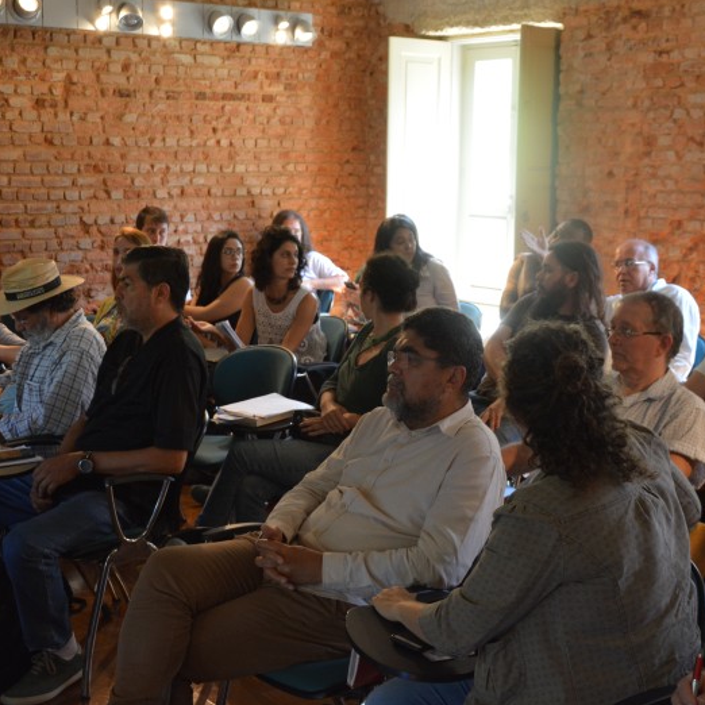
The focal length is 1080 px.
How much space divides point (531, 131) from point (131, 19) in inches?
116

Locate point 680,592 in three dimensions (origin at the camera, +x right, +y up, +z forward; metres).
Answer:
(0.62, -0.45, 2.03)

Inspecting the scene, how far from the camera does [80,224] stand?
7905mm

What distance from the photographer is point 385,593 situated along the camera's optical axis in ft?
7.66

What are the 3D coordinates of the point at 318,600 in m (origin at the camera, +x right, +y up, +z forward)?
(-0.09, -0.62, 2.70)

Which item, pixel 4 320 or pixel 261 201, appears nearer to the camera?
pixel 4 320

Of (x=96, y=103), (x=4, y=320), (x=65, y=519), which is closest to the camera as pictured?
(x=65, y=519)

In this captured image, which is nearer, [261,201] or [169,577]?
[169,577]

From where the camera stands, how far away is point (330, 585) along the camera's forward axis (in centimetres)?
265

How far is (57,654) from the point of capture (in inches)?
138

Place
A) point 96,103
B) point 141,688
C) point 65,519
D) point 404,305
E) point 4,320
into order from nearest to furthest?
point 141,688, point 65,519, point 404,305, point 4,320, point 96,103

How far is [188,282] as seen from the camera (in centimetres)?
369

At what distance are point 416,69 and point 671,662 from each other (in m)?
6.97

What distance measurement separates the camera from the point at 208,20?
8.20 metres

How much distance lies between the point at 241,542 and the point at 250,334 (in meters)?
3.10

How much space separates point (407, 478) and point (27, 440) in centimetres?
173

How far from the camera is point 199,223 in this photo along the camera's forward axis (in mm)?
8474

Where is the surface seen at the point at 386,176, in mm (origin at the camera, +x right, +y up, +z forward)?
(278, 1420, 8707)

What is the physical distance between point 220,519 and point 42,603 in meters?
0.95

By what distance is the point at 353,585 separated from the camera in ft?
8.60

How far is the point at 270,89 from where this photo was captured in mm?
8732

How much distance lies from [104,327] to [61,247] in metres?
2.75

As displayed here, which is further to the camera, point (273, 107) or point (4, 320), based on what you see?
point (273, 107)
